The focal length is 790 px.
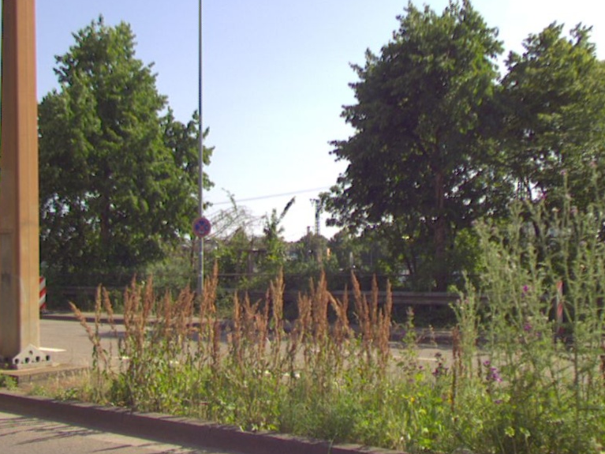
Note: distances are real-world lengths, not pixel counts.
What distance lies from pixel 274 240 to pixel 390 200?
6.92m

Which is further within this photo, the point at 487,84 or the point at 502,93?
the point at 502,93

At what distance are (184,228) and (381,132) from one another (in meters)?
10.1

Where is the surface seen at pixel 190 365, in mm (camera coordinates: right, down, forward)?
(-1138, 1355, 7865)

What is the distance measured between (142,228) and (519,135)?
540 inches

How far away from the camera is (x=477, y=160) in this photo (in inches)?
893

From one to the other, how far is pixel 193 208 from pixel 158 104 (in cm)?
551

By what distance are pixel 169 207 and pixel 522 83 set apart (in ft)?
41.4

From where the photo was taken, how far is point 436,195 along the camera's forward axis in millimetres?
24571

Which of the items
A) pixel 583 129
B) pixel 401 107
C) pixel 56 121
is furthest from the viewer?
pixel 56 121

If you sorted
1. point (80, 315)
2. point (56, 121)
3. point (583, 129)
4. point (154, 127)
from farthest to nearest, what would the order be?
point (154, 127) → point (56, 121) → point (583, 129) → point (80, 315)

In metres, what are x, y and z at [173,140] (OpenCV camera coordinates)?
(-5.20, -3.36, 31.48)

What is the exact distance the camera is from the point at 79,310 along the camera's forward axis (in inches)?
279

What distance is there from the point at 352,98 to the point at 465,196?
4.96 meters

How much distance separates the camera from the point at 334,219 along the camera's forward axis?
28.7 metres

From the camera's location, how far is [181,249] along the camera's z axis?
29.3 m

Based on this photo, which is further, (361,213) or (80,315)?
(361,213)

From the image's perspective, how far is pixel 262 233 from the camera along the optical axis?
1207 inches

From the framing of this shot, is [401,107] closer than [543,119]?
No

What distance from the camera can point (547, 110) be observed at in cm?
2166

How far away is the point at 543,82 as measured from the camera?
20297 mm

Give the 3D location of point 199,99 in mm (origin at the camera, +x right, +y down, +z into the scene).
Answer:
(-3156, -3802, 24161)

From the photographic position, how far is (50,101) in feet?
85.0
